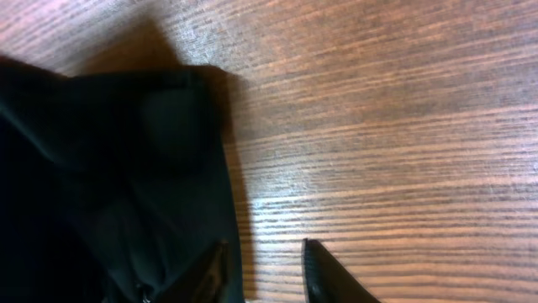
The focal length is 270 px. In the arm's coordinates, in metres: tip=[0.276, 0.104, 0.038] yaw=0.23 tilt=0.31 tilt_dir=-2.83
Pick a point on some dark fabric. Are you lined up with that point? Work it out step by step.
Dark fabric: pixel (116, 182)
Going straight down, the gripper lands at: (297, 177)
Gap right in the picture ≈ -0.108 m
Gap up in the picture ≈ -0.017 m
Picture right, in the arm's axes = (cos(yaw), sin(yaw)) = (cos(0.23), sin(0.23)) = (0.974, 0.228)
Picture up, in the arm's axes = (-sin(yaw), cos(yaw)) = (-0.228, 0.974)
Move = gap right × picture right + gap up × picture up = -0.108 × (0.974, 0.228) + (-0.017) × (-0.228, 0.974) = (-0.101, -0.041) m
New position = tip + move = (0.276, 0.104) + (-0.101, -0.041) = (0.175, 0.063) m
Length of the move = √((-0.101)² + (-0.041)²) = 0.109 m
Lined up (within 0.02 m)? 0.109 ≥ 0.02, so no
